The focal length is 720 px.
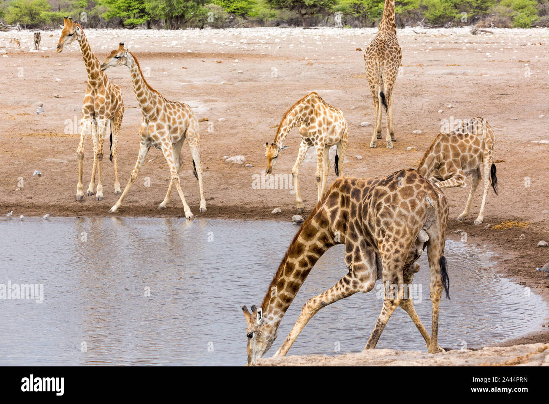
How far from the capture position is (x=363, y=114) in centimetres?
1684

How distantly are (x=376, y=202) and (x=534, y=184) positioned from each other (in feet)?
22.6

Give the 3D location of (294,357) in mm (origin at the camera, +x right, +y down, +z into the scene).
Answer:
(130, 1030, 4773)

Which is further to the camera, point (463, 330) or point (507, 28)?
point (507, 28)

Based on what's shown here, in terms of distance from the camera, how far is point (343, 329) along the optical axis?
6.29 meters

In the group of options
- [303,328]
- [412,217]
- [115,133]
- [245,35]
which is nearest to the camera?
[412,217]

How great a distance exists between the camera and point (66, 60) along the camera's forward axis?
77.4 feet

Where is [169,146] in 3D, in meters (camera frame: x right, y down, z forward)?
(-1.57, -0.84, 10.86)

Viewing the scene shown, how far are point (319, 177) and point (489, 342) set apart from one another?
521 cm

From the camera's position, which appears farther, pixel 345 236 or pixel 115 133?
pixel 115 133

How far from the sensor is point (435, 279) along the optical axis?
223 inches

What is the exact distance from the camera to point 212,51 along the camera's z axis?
1046 inches

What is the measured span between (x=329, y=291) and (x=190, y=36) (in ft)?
97.8

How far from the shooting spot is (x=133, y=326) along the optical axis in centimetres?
638

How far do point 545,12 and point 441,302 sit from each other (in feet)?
158

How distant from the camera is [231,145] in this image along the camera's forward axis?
14.6m

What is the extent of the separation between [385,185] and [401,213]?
1.05 feet

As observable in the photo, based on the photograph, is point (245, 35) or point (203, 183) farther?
point (245, 35)

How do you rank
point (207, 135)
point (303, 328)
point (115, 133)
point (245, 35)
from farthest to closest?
1. point (245, 35)
2. point (207, 135)
3. point (115, 133)
4. point (303, 328)

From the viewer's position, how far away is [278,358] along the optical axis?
480cm

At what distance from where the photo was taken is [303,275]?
5.62 meters

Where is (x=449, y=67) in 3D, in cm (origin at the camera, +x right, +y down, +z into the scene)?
(522, -400, 2147)

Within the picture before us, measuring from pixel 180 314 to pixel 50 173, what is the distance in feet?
23.6
